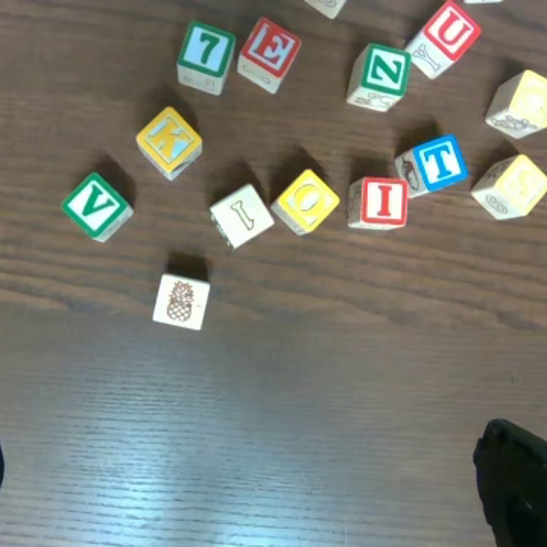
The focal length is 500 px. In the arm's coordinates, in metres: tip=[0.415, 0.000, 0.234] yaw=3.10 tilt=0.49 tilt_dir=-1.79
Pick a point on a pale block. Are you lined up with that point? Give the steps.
Pale block: pixel (181, 295)
Going straight down, the gripper lands at: (197, 333)
Error right in the picture ≈ -0.011 m
Error up in the picture ≈ 0.027 m
Picture right, in the arm's axes = (cos(yaw), sin(yaw)) = (cos(3.10), sin(3.10)) = (-0.999, 0.042)
Picture up, in the arm's axes = (-sin(yaw), cos(yaw)) = (-0.042, -0.999)
Move = error right · picture right + error up · picture up = -0.011 · (-0.999, 0.042) + 0.027 · (-0.042, -0.999) = (0.010, -0.027) m
New position = tip + move = (0.415, 0.000) + (0.010, -0.027) = (0.425, -0.027) m
Distance to move = √(0.010² + (-0.027)²) = 0.029 m
Lined up (within 0.02 m)? 0.029 ≥ 0.02, so no
